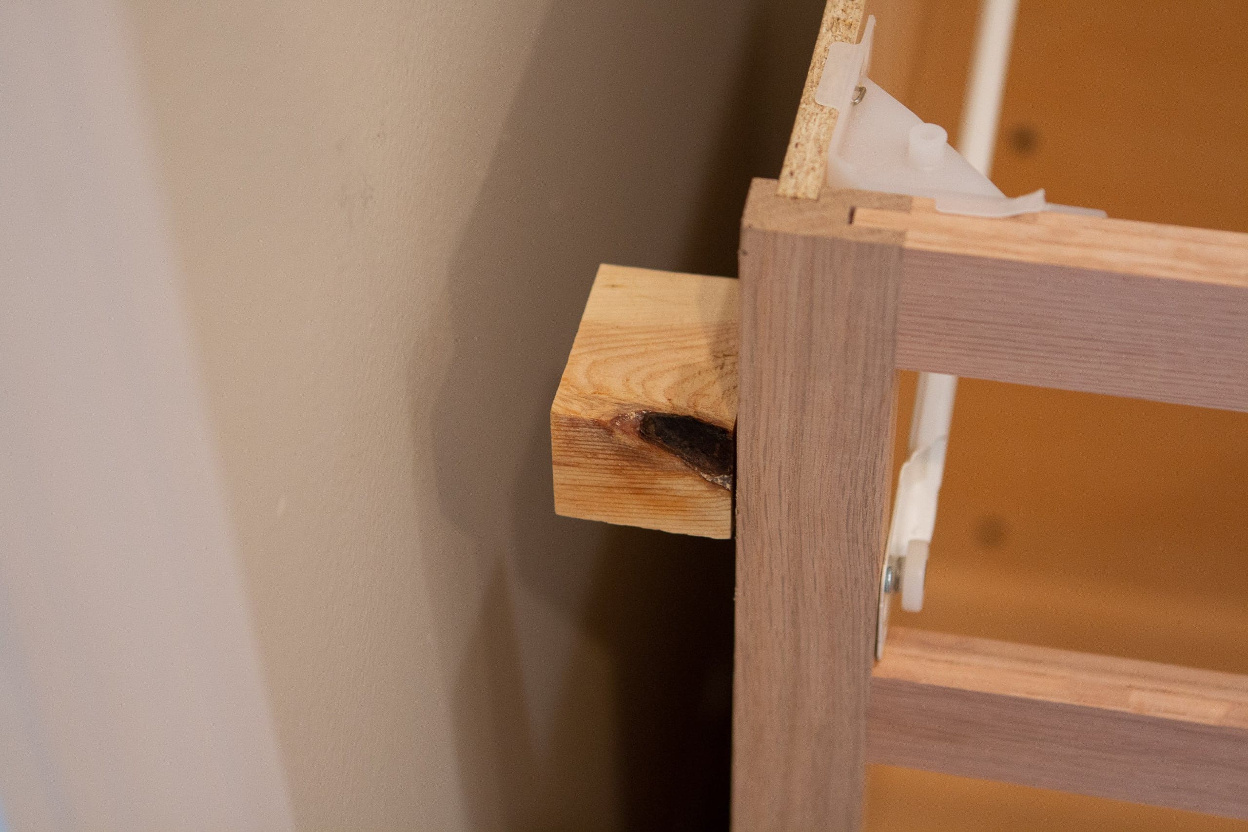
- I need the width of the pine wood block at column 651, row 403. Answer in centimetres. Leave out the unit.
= 4.3
